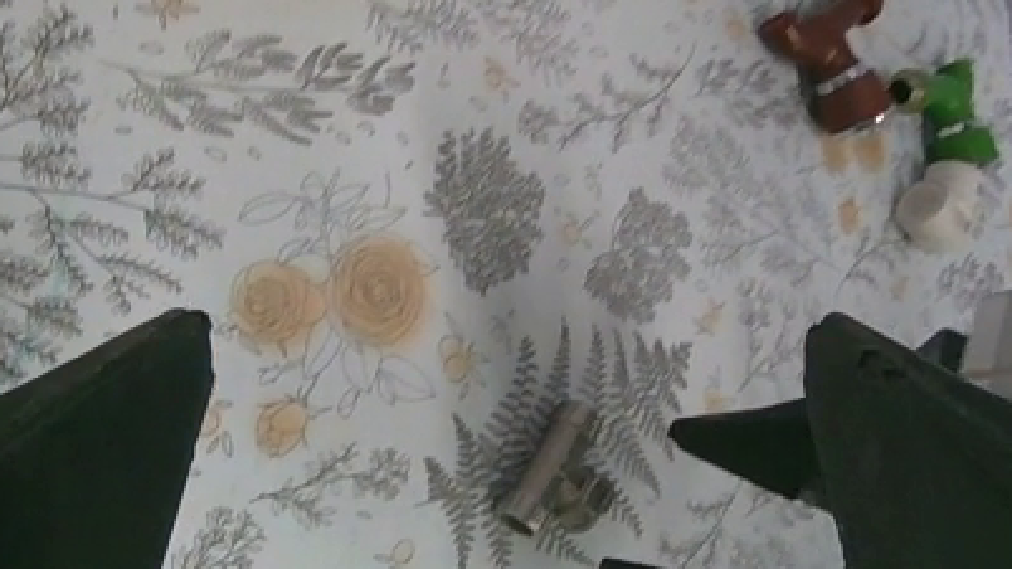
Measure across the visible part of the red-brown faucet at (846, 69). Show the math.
True size ≈ 6.7 cm
Edge pixels: (819, 11), (872, 125)
Size in pixels = √((872 − 819)² + (125 − 11)²) = 126 px
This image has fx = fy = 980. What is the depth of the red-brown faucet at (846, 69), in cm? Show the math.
Depth = focal length × true size / size in pixels = 980 × 6.7 / 126 = 52.1 cm
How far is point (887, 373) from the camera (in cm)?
11.7
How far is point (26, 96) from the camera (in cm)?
26.9
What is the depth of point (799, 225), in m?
0.523
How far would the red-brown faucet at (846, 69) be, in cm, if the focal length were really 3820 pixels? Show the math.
Depth = focal length × true size / size in pixels = 3820 × 6.7 / 126 = 203.1 cm
